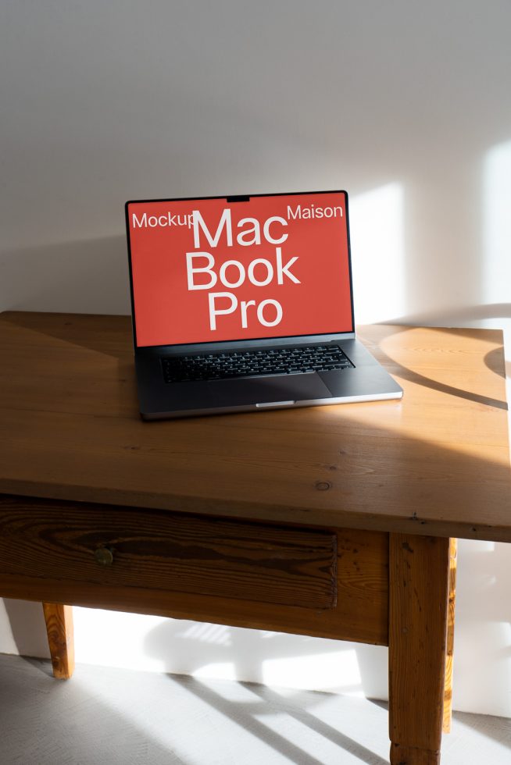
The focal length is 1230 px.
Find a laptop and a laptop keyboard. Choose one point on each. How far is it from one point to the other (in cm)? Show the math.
Laptop: at (245, 306), depth ≈ 188.4 cm
Laptop keyboard: at (254, 364), depth ≈ 181.1 cm
Gap in the image plane ≈ 9.0 cm
Depth gap = 188.4 - 181.1 = 7.3 cm
Distance = √(gap in the image plane² + depth gap²) = √(9.0² + 7.3²) = 11.6 cm
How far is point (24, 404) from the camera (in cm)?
173.1
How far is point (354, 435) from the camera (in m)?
1.627
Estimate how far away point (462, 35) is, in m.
1.858
